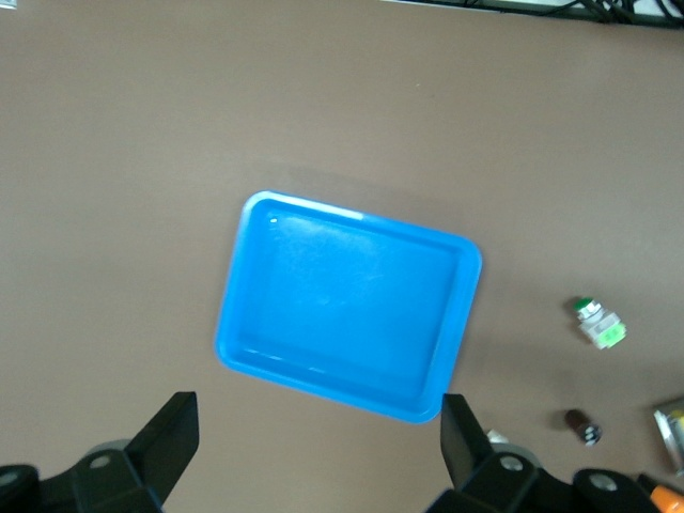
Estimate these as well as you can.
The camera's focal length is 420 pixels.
Please tell me the depth of pixel (308,195) as seen from the camera.
A: 595 millimetres B: 346 millimetres

A

What is the distance between the camera and pixel (344,239)?
A: 1014 millimetres B: 592 millimetres C: 346 millimetres

B

What's the camera's distance to pixel (337,307)?
A: 392 millimetres B: 167 millimetres C: 601 millimetres D: 256 millimetres

C

Compute the depth of pixel (300,233) in camera coordinates.
A: 600 millimetres B: 356 millimetres

A

